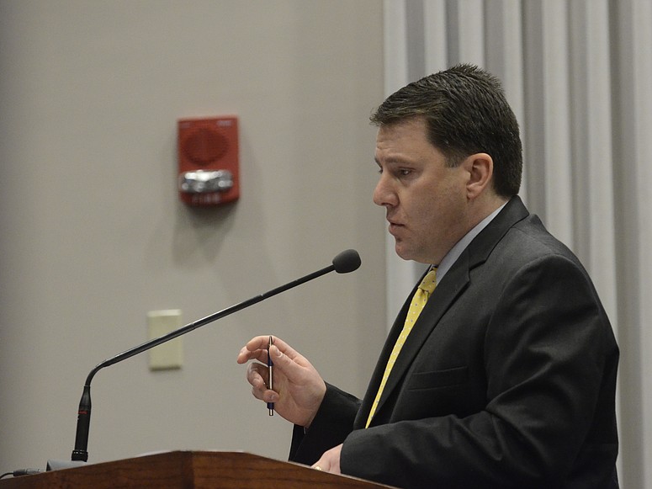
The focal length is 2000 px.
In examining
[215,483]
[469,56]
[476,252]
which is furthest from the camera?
[469,56]

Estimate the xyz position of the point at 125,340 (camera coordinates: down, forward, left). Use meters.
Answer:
(0.34, 7.08, 0.71)

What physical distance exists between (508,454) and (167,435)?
354cm

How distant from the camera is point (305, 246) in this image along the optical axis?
700 centimetres

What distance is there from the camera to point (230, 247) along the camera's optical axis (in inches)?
278

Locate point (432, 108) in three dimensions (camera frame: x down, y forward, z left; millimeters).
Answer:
(-300, 4414, -235)

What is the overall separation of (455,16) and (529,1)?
258 mm

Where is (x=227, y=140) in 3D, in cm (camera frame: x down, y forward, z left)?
(-36, 706, 35)

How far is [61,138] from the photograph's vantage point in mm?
7287

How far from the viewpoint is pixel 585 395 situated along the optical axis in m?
3.62

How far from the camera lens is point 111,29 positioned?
731 centimetres

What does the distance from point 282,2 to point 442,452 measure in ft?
12.5

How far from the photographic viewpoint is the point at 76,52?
24.1 feet

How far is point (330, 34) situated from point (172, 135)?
68 centimetres

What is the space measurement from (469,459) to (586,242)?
2960 millimetres

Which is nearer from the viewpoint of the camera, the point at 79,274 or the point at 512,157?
the point at 512,157

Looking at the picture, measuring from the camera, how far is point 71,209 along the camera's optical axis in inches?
285

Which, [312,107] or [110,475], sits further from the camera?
[312,107]

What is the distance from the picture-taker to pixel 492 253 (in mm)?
4179

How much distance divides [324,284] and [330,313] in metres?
0.11

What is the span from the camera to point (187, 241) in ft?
23.3

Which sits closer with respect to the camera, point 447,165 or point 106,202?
point 447,165

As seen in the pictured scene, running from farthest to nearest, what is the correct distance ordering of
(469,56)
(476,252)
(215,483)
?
(469,56) → (476,252) → (215,483)
